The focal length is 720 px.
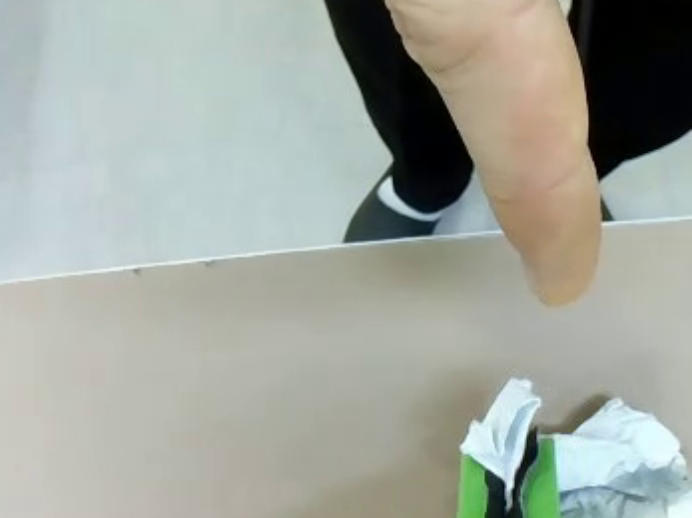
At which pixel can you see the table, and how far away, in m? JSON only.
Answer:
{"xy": [120, 471], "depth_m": 0.174}

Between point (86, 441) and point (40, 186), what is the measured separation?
1.036m

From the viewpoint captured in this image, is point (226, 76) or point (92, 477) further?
point (226, 76)

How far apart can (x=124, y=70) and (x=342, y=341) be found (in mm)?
1071

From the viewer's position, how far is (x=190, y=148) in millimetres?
1086

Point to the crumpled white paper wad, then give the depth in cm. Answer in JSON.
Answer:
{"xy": [637, 487], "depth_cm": 14.6}

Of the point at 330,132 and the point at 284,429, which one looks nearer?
the point at 284,429

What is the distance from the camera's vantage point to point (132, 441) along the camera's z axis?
17.5 cm

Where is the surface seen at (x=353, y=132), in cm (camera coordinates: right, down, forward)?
(0.9, -18.7, 106.3)

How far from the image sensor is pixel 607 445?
0.150m

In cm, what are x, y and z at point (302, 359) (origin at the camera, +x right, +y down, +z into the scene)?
(-1.1, 2.4, 17.5)

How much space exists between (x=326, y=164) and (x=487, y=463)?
942 millimetres

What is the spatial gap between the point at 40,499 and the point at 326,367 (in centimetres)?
8.6

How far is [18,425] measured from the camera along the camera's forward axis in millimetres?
179

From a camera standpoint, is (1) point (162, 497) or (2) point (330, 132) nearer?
(1) point (162, 497)

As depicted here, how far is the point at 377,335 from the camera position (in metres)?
0.174

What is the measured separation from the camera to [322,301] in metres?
0.177

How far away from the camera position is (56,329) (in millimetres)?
182

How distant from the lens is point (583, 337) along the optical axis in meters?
0.170
